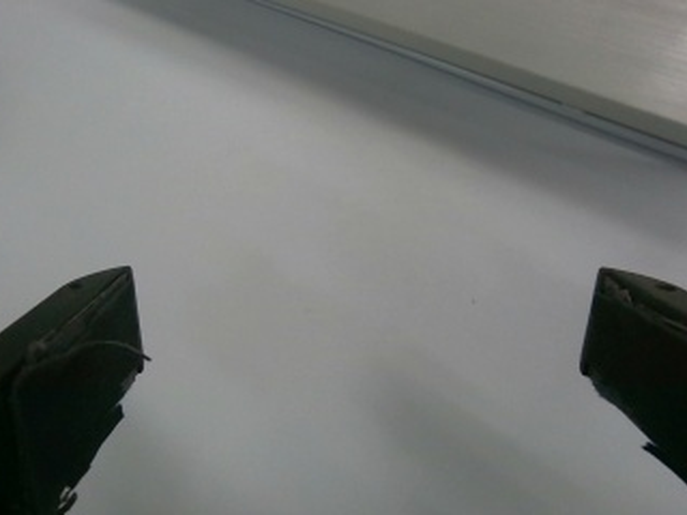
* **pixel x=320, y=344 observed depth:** 16 cm
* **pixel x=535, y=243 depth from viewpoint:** 18 cm
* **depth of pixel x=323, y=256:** 18 cm
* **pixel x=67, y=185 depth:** 22 cm
